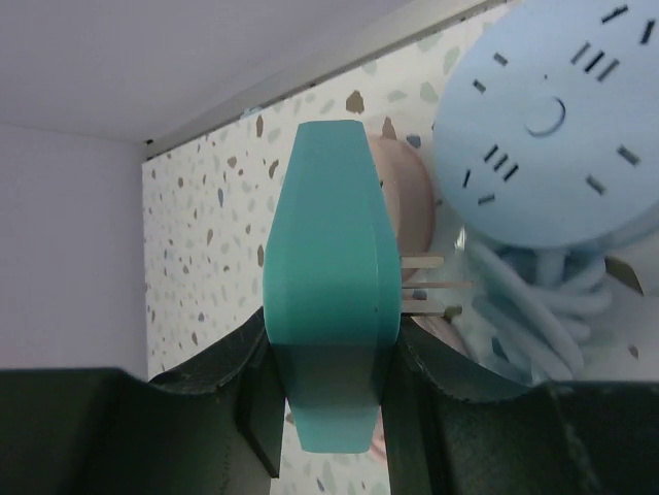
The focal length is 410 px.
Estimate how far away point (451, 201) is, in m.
0.18
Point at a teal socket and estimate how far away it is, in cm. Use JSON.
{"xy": [332, 272], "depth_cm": 8.9}
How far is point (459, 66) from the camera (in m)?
0.18
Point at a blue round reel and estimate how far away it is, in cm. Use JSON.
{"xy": [556, 112], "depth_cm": 14.8}
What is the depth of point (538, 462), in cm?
3.7
